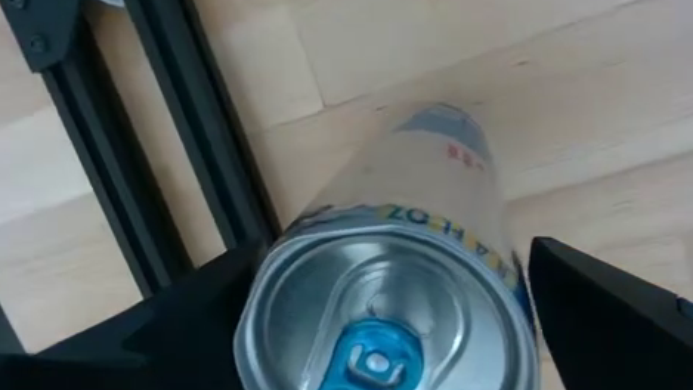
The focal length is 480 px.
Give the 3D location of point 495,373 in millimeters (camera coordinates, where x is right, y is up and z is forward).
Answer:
(29, -35, 95)

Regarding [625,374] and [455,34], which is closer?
[625,374]

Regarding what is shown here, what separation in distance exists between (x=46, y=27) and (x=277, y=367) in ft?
0.67

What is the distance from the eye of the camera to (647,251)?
0.662 feet

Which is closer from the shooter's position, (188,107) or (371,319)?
(371,319)

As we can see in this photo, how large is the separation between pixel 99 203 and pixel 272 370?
7.16 inches

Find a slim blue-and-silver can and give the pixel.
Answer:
(377, 346)

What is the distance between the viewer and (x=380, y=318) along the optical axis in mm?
95

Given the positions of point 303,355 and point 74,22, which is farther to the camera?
point 74,22

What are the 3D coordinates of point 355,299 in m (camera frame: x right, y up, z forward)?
(0.002, -0.021, 0.097)

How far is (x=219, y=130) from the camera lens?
8.47 inches

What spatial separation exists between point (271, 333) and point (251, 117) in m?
0.15

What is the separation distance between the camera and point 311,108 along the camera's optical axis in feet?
0.71

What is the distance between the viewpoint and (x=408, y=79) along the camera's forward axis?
204mm

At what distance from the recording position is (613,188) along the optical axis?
0.647ft

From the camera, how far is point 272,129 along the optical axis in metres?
0.23

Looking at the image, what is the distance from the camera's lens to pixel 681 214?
0.637 feet

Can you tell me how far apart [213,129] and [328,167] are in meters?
0.06
